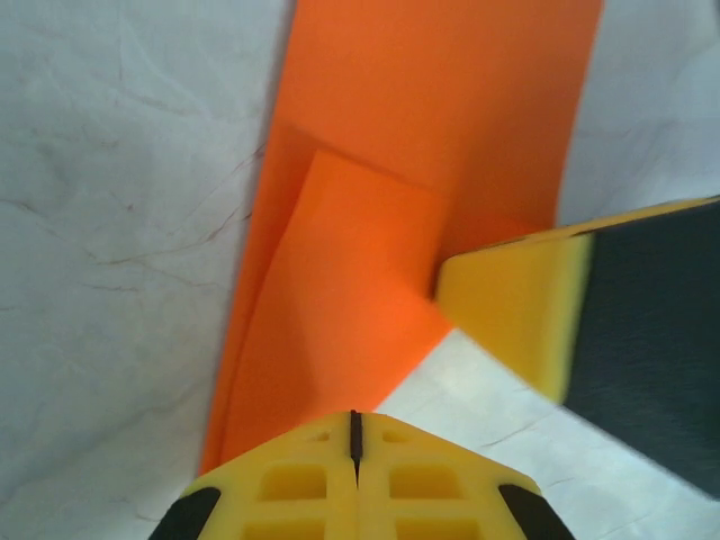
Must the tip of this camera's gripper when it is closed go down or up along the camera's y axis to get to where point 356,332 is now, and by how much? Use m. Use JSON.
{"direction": "up", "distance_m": 0.020}

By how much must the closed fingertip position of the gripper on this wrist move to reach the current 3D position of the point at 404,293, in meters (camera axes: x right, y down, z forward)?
(0.012, -0.030, 0.021)

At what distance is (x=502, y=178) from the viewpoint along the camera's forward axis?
0.414 ft

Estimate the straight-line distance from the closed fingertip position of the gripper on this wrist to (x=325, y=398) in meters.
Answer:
0.016

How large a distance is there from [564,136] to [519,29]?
37 millimetres

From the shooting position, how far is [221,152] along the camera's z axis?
0.274ft

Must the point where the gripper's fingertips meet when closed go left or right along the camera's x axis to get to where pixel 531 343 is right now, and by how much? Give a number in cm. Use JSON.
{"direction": "right", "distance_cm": 3.6}

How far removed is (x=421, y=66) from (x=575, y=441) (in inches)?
6.16

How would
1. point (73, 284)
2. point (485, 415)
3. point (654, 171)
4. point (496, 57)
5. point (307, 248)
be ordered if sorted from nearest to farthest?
point (73, 284) → point (307, 248) → point (496, 57) → point (485, 415) → point (654, 171)

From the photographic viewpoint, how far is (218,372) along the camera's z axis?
0.298 ft

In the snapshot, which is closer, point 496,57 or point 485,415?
point 496,57

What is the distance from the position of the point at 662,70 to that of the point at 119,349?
0.198m

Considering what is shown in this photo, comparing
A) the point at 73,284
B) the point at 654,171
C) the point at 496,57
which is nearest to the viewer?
the point at 73,284

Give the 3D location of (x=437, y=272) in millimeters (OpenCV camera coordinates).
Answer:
(22, 0, 119)

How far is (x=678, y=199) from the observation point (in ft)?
0.615

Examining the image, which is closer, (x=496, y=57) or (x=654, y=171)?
(x=496, y=57)

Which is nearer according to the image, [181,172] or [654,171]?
[181,172]

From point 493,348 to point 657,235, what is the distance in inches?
1.54

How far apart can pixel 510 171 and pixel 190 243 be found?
0.091 m

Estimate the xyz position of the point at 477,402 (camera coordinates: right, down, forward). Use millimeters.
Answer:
(39, 41, 139)

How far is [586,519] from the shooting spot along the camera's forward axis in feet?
0.641

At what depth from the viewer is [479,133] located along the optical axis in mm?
119

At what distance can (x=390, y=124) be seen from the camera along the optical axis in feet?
0.337

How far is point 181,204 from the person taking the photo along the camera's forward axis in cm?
8.1

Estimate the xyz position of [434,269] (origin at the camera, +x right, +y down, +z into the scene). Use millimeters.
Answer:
(22, -1, 118)

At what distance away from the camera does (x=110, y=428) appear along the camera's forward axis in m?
0.081

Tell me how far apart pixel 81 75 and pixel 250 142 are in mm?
29
